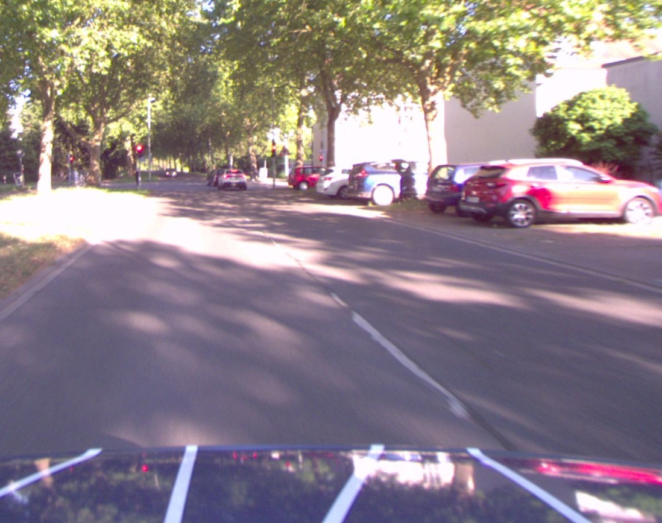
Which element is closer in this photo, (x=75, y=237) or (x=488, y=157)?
(x=75, y=237)

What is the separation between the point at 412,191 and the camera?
20.2m

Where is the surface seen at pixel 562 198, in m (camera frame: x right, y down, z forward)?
(4.73, -1.47, 13.47)

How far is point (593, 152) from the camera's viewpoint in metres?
26.2

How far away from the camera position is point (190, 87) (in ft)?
123

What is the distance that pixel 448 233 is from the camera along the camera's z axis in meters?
13.7

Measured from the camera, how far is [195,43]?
21678mm

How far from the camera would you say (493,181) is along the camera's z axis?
1354 cm

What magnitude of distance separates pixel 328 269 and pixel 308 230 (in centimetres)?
506

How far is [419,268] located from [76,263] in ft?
19.0

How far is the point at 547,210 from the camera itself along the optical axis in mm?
13428

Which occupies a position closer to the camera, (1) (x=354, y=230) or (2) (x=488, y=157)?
(1) (x=354, y=230)

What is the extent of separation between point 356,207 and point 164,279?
14.1 m

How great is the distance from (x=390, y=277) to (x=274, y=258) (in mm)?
2371

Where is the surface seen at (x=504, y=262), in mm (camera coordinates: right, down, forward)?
(2610, -65, 10014)

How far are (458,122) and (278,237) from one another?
3282cm

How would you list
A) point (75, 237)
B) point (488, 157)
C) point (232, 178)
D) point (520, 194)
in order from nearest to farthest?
1. point (75, 237)
2. point (520, 194)
3. point (232, 178)
4. point (488, 157)

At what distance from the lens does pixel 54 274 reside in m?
8.08

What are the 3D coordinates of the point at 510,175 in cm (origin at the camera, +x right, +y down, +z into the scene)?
(375, -198, 1340)

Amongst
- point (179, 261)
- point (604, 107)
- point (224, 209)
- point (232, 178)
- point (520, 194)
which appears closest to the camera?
point (179, 261)

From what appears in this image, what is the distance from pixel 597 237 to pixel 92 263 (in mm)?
9949

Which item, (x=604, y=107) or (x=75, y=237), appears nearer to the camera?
(x=75, y=237)

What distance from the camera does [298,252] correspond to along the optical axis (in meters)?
10.8
